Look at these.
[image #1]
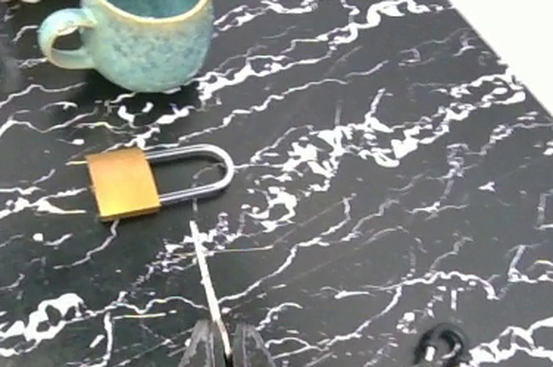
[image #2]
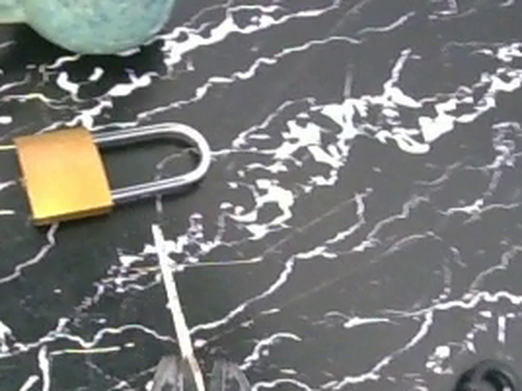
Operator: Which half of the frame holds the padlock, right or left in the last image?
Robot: left
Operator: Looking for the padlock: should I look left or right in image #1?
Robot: left
